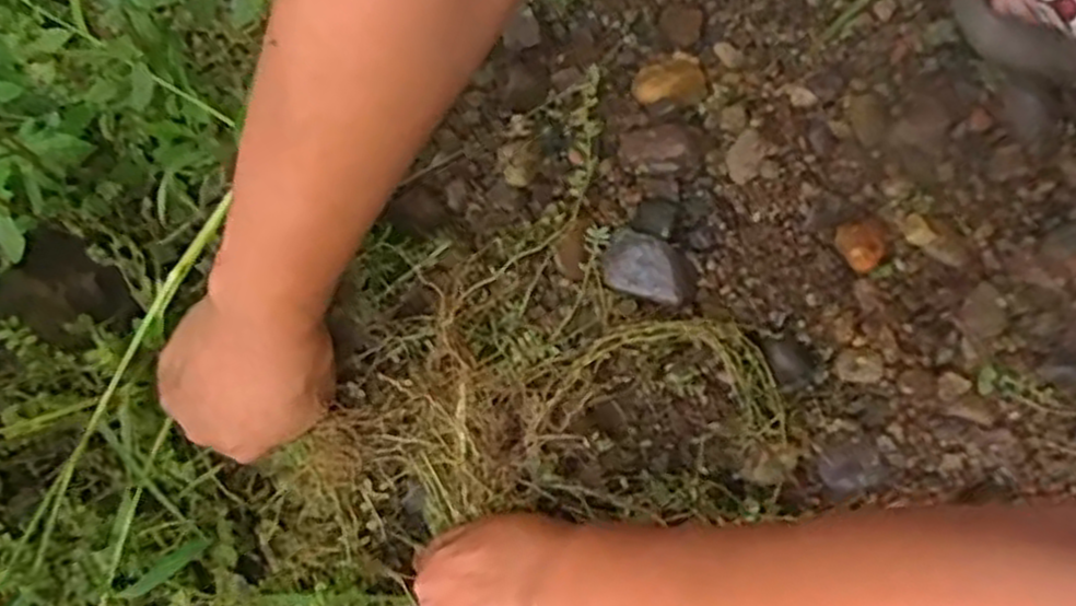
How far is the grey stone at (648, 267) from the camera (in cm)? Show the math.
Edges: (602, 255), (696, 284)
Physical size ~ 5.6 cm
Apparent size = sqrt((696 - 602)**2 + (284 - 255)**2) = 98 px
Focal length ~ 850 px
Distance = focal length * physical size / apparent size = 850 * 5.6 / 98 = 48.6 cm
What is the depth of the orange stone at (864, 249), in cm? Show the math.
Edges: (863, 218), (863, 274)
Physical size ~ 3.2 cm
Apparent size = 274 - 218 = 56 px
Distance = focal length * physical size / apparent size = 850 * 3.2 / 56 = 48.6 cm
